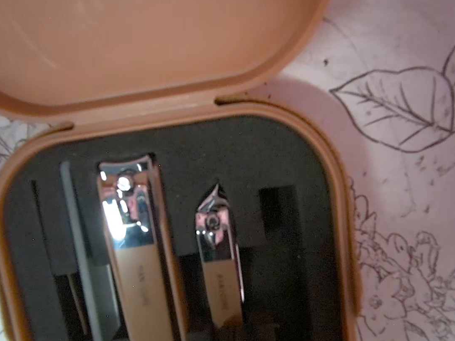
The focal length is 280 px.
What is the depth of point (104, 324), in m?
0.090
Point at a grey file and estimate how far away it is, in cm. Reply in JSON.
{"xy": [89, 284], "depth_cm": 8.7}
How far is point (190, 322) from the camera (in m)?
0.091
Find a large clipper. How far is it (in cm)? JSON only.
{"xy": [142, 284], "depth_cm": 8.5}
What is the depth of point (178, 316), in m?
0.089
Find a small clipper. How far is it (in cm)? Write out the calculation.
Position in the image: (217, 267)
Opposite edges: (208, 194), (230, 322)
Size in pixels = √((230 - 208)² + (322 - 194)²) = 130 px
Actual size ≈ 3.9 cm
Distance = focal length × actual size / size in pixels = 280 × 3.9 / 130 = 8.4 cm
